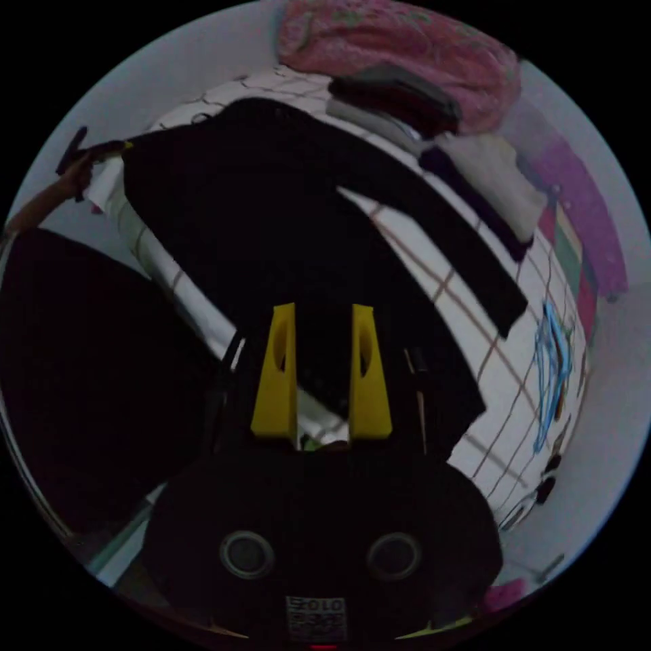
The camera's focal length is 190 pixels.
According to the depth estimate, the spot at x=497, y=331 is 252 mm from the camera.
